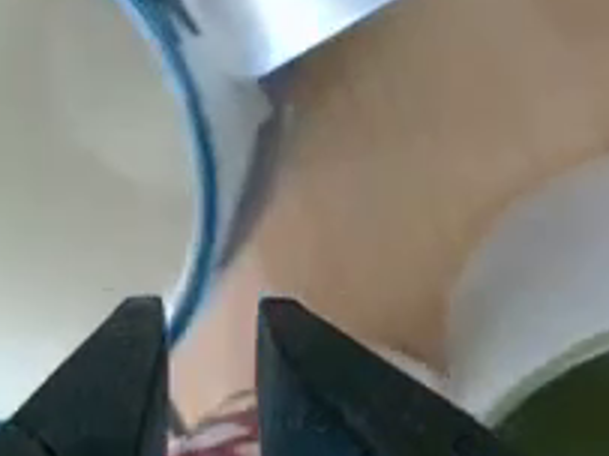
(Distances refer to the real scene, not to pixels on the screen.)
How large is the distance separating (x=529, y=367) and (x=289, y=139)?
0.349 ft

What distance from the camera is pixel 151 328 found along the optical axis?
95 mm

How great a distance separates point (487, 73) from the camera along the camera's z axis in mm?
225

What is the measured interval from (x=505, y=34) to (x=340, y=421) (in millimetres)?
160

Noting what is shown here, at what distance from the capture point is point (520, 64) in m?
0.223

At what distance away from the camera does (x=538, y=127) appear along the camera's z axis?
0.743ft

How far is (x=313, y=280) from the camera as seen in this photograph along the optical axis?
9.76 inches

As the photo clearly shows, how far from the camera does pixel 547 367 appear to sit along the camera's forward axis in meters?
0.146

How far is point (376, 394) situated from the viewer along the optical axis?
83mm

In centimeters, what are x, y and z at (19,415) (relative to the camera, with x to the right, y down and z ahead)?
(-2.2, 1.5, 7.3)

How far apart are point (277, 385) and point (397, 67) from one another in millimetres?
146

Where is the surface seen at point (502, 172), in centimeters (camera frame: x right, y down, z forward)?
(4.3, -1.3, 23.1)

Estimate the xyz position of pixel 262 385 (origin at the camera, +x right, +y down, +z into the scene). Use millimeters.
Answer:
(-5, 16, 99)

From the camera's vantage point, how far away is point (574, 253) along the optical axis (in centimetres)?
17.6

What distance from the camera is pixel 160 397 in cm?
8.2
